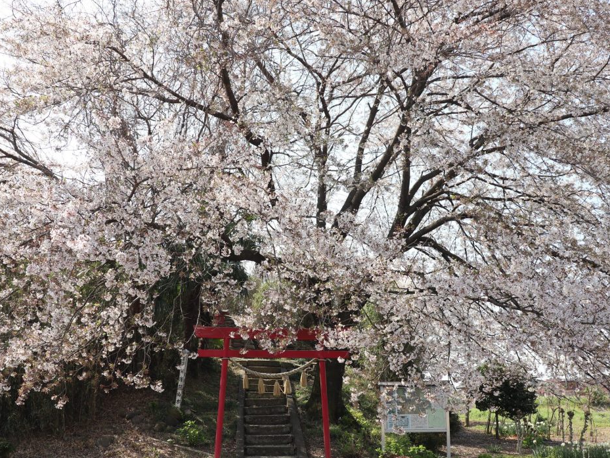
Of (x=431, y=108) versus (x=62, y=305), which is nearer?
(x=62, y=305)

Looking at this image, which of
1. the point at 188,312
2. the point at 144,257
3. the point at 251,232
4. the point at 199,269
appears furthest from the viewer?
the point at 188,312

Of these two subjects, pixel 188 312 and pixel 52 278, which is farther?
pixel 188 312

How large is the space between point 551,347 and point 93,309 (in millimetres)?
5183

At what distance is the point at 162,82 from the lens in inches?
284

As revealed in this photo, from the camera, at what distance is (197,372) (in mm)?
12653

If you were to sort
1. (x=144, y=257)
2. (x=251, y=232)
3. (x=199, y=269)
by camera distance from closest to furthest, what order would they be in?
(x=144, y=257)
(x=199, y=269)
(x=251, y=232)

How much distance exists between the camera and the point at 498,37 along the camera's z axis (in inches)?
266

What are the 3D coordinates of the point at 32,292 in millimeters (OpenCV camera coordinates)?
(-3308, 774, 6734)

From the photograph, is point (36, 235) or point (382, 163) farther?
point (382, 163)

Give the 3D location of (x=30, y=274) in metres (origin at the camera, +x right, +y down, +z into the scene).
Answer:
(-3.01, 0.51, 6.09)

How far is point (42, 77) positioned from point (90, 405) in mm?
5749

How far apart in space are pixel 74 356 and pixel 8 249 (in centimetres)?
147

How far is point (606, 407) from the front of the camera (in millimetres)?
11963

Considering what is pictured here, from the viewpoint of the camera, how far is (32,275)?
6281 mm

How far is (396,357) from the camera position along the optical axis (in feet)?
21.9

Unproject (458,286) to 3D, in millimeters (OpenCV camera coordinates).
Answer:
(1610, 608, 5966)

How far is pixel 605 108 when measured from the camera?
6.70 meters

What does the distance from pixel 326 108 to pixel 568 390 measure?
15.9 feet

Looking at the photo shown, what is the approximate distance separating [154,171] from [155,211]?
47cm

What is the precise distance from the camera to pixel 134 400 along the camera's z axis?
10.6 meters

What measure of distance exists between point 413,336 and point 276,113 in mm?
3318

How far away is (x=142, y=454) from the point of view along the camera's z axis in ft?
28.2
